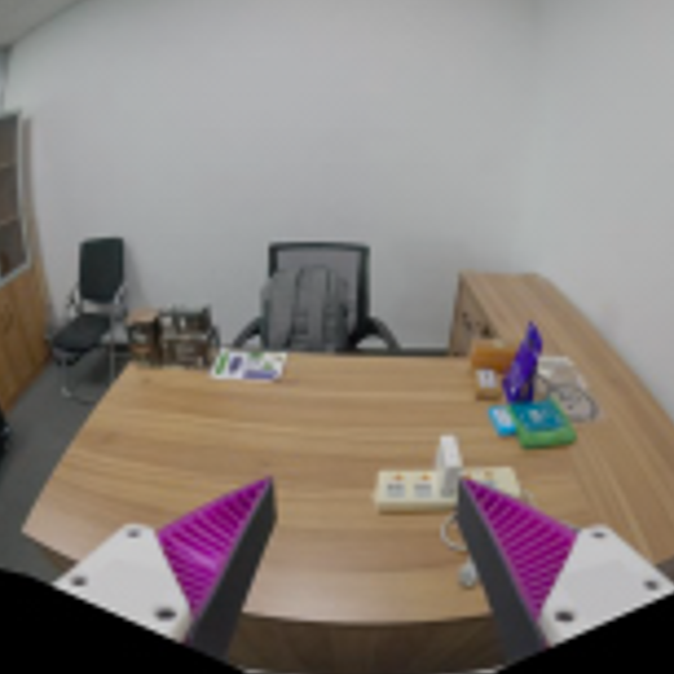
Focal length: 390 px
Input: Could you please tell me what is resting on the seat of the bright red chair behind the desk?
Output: The chair behind the desk is black rather than red, and a grey backpack is on it.
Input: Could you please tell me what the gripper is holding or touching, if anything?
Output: The gripper does not appear to be holding or touching anything.
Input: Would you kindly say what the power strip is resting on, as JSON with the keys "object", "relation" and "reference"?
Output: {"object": "power strip", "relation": "on", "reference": "wooden desk"}
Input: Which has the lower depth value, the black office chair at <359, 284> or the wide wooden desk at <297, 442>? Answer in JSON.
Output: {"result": "wide wooden desk"}
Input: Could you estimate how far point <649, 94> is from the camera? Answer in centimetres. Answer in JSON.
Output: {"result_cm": 75.1}
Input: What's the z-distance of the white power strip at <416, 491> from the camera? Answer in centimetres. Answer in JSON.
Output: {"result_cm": 63.2}
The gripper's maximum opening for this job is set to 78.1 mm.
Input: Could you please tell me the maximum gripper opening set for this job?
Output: 78.1 mm
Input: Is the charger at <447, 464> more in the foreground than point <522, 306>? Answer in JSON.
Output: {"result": true}
